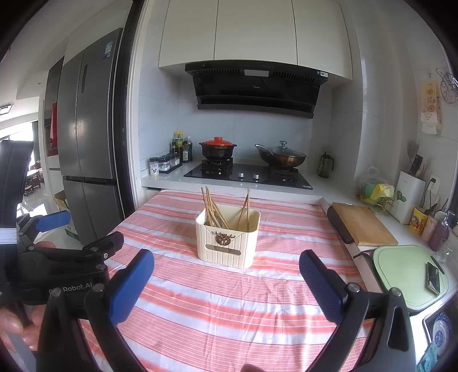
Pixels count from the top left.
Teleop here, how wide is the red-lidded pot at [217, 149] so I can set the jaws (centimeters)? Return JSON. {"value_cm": 20}
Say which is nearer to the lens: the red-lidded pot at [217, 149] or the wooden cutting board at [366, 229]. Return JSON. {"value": "wooden cutting board"}
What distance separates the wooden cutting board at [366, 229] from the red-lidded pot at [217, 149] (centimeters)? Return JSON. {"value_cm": 91}
